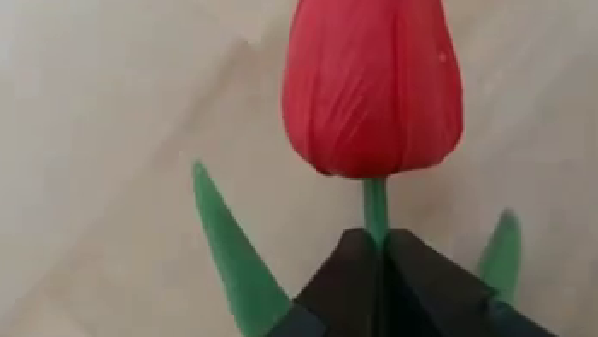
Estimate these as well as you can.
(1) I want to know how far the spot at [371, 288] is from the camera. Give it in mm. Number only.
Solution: 77
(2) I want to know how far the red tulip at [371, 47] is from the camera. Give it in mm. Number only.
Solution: 92
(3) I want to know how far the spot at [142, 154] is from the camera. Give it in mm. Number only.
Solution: 166
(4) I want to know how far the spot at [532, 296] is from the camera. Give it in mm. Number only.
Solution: 135
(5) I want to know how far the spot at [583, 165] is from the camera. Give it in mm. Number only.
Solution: 140
